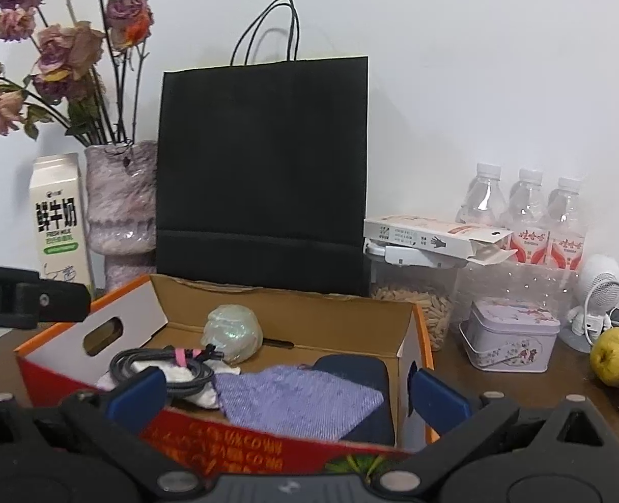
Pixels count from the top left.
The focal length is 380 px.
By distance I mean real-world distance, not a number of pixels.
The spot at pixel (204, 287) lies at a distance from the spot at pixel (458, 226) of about 30.1 centimeters.
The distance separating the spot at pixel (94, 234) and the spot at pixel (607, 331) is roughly 65.9 centimeters.
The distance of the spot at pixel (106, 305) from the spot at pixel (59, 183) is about 19.5 centimeters.
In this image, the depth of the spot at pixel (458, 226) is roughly 40.4 centimeters.
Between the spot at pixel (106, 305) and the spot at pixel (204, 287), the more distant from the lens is the spot at pixel (204, 287).
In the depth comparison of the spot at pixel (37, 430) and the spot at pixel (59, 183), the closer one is the spot at pixel (37, 430).
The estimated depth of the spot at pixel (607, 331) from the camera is 33.8 centimeters.
